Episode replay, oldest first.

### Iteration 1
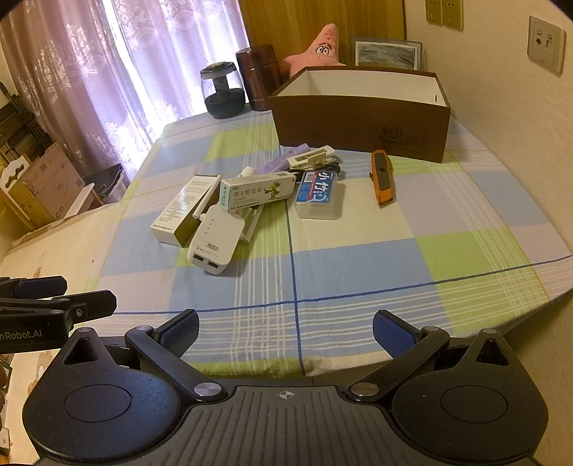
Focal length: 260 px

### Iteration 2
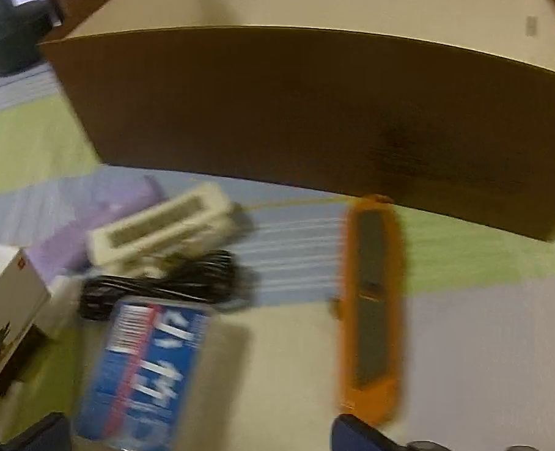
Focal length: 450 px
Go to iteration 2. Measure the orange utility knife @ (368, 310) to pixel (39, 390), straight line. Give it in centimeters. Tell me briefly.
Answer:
It's about 18.9 cm.
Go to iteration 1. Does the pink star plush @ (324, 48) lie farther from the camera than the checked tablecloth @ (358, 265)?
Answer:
Yes

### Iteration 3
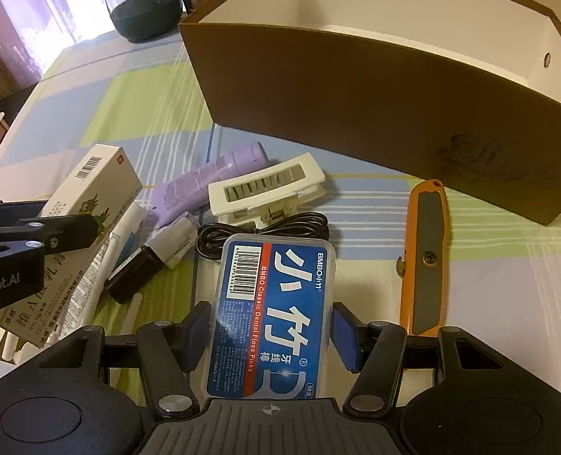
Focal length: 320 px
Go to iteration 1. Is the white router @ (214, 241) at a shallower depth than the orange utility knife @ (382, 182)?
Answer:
Yes

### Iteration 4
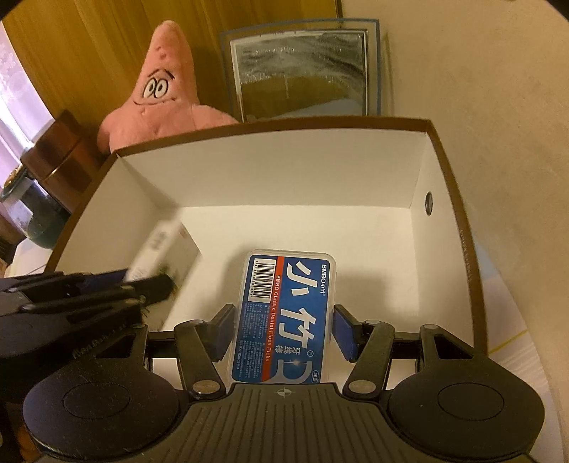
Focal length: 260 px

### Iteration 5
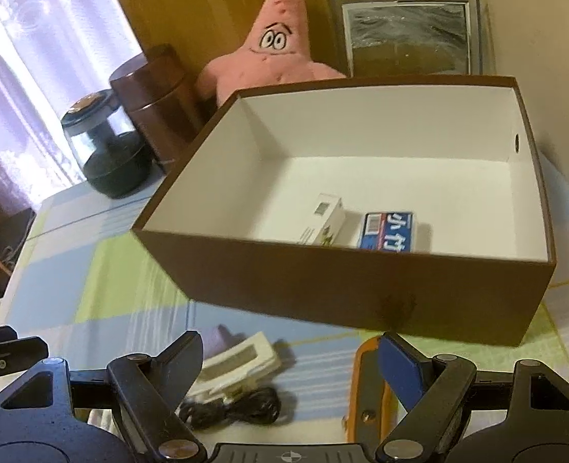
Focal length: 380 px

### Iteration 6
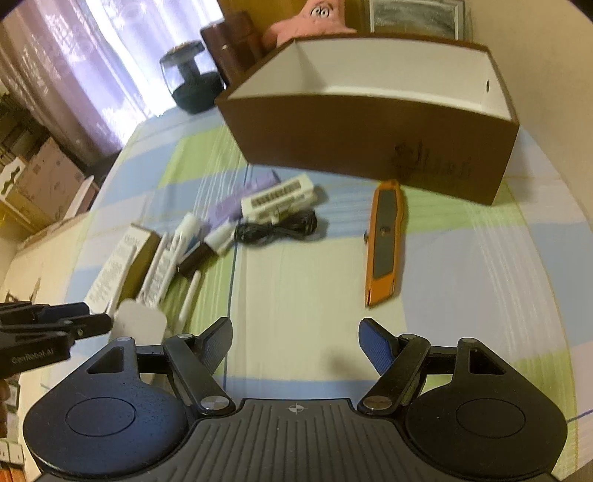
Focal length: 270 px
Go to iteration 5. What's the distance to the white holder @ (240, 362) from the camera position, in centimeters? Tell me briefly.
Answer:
Approximately 32.0 cm.
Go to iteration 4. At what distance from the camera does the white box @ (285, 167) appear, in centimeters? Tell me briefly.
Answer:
About 25.3 cm.
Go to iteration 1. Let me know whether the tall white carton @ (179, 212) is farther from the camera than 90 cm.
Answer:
No
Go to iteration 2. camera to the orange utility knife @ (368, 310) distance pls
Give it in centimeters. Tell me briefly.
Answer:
I'd estimate 22.4 cm.
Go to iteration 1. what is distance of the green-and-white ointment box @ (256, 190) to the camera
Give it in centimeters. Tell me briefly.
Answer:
It's about 37.8 cm away.
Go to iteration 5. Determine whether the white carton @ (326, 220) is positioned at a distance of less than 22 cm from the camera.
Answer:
No
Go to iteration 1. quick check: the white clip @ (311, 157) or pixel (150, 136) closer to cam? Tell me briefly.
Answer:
Closer: the white clip @ (311, 157)
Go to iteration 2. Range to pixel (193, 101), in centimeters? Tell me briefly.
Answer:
It's roughly 27.1 cm from the lens.
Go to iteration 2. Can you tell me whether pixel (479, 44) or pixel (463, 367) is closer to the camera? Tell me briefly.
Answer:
Pixel (463, 367) sits closer.
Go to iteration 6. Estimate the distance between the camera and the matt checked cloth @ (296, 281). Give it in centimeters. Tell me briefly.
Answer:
Somewhere near 27.9 cm.
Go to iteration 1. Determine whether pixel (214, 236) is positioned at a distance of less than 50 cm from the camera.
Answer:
Yes
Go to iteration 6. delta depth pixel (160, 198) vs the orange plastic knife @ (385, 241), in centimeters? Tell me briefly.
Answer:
Something like 16.1 cm.
